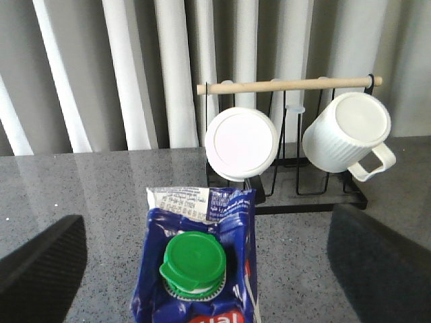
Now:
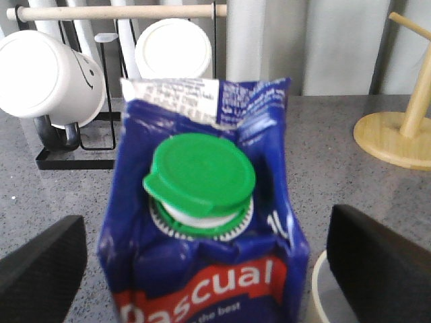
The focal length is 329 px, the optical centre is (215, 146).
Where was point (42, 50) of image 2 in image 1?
[259, 124]
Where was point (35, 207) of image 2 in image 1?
hidden
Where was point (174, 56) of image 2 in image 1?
[363, 123]
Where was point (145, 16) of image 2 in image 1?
[312, 88]
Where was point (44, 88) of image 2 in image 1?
[263, 154]
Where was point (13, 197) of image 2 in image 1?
hidden
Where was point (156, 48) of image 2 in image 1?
[347, 117]
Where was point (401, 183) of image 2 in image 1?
out of view
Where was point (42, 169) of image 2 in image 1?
hidden
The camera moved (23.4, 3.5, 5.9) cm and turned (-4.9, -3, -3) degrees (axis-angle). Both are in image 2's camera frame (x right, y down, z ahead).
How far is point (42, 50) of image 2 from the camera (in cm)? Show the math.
Match in image 1: (259, 124)
Lens distortion: small
With the camera's turn undone = (259, 124) rotated by (4.9, 3, 3) degrees = (279, 98)
Disparity in x = 279 - 42 = 237 px
Pixels from centre = 279 - 215 = 64 px
Depth = (focal length * move right - pixels from centre * move ahead) / disparity = (329 * 23.4 - 64 * 5.9) / 237 = (7698.6 - 377.6) / 237 = 7321 / 237 = 30.9 cm
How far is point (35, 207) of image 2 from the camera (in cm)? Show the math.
Match in image 1: hidden, so can't triangulate
Depth: about 35.6 cm
